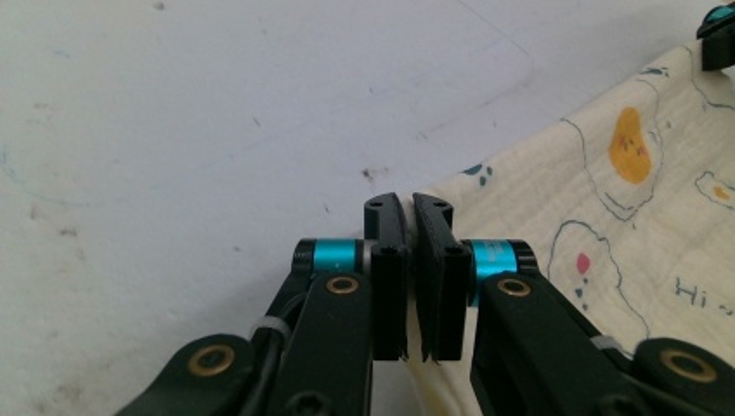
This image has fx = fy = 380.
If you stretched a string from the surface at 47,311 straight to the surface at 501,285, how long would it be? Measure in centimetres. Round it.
They're about 14 centimetres apart.
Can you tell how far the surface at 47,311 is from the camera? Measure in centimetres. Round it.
Estimated at 12 centimetres.
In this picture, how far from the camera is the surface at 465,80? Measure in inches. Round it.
Maybe 9 inches.
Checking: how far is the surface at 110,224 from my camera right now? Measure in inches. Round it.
It's roughly 5 inches from the lens.
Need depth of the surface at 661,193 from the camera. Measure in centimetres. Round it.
I'd estimate 22 centimetres.
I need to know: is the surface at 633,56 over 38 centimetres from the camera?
no
